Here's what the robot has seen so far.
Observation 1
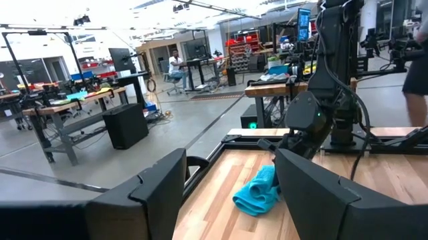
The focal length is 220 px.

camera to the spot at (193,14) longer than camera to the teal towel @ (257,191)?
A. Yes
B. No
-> A. Yes
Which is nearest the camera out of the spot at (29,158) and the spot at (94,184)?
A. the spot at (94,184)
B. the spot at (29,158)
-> A. the spot at (94,184)
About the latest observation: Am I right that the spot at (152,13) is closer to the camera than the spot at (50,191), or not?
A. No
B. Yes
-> A. No
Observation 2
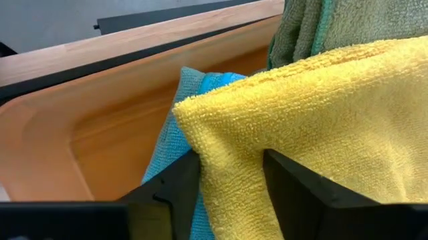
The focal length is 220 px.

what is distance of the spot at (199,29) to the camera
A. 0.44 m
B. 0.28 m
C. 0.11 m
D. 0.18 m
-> D. 0.18 m
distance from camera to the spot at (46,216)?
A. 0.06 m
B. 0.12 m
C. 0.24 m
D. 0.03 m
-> D. 0.03 m
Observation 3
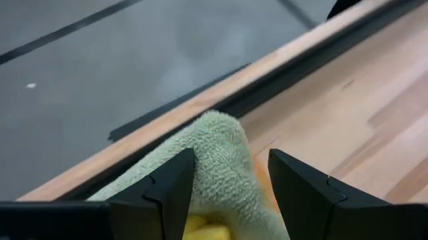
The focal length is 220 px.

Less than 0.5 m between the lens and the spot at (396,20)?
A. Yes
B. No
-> A. Yes
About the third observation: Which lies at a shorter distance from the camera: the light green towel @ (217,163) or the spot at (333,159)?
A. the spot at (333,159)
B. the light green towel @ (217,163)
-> B. the light green towel @ (217,163)
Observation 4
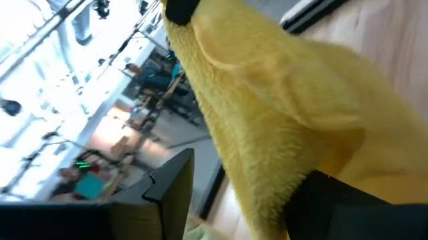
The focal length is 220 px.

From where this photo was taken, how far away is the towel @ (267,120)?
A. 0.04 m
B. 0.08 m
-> B. 0.08 m
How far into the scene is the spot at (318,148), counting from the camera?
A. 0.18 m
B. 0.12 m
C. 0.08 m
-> C. 0.08 m
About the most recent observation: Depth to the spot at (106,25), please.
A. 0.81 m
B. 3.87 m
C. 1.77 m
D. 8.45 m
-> B. 3.87 m
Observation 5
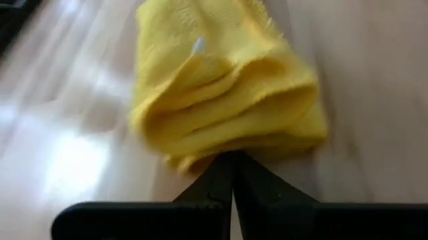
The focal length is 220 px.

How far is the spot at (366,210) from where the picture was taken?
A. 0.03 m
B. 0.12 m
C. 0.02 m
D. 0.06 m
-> A. 0.03 m
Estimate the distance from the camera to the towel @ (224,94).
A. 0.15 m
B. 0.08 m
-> B. 0.08 m
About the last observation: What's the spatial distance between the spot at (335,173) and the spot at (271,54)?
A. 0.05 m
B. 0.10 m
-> A. 0.05 m
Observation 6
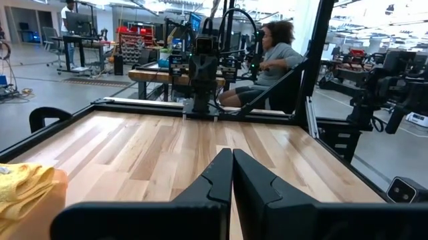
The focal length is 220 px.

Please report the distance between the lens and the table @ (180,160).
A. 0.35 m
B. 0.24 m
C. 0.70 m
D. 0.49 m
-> D. 0.49 m
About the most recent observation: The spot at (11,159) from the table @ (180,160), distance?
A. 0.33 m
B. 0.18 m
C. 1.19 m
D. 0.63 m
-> A. 0.33 m
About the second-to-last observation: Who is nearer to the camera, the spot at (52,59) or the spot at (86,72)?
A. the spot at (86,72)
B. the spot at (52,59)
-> A. the spot at (86,72)
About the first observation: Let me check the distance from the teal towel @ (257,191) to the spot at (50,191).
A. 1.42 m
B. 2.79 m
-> B. 2.79 m
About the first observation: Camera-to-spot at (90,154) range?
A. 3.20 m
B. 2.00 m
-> A. 3.20 m
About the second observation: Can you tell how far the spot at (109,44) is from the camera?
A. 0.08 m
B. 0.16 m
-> B. 0.16 m
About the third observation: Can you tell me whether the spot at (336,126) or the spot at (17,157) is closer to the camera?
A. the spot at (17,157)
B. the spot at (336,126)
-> B. the spot at (336,126)
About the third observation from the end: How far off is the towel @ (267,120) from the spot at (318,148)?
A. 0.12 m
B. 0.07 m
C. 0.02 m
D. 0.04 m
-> C. 0.02 m
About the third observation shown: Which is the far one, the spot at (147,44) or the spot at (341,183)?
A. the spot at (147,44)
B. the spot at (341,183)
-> A. the spot at (147,44)
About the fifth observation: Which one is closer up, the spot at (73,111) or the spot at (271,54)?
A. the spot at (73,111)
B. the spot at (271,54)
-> B. the spot at (271,54)
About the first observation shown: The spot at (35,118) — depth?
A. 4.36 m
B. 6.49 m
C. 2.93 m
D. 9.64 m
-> C. 2.93 m
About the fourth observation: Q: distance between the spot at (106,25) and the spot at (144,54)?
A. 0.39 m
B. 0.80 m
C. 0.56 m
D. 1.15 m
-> B. 0.80 m
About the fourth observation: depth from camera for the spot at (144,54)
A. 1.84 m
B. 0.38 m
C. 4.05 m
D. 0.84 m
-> C. 4.05 m
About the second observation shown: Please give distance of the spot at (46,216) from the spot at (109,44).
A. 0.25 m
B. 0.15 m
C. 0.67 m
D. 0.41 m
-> B. 0.15 m
